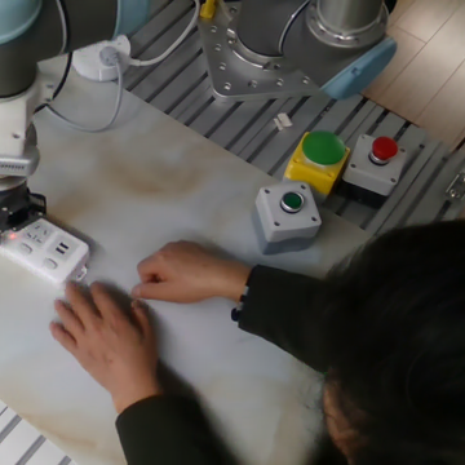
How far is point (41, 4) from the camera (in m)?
0.490
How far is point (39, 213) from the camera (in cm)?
72.3
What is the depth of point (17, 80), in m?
0.521
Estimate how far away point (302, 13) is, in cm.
88.3
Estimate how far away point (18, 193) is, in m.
0.667
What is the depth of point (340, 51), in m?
0.831
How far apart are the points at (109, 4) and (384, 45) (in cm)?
48.2
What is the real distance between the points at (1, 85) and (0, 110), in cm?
3.0
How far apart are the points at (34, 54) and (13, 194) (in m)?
0.192
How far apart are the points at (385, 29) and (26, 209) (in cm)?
54.7
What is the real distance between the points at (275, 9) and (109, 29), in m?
0.455
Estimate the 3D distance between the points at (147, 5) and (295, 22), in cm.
41.2
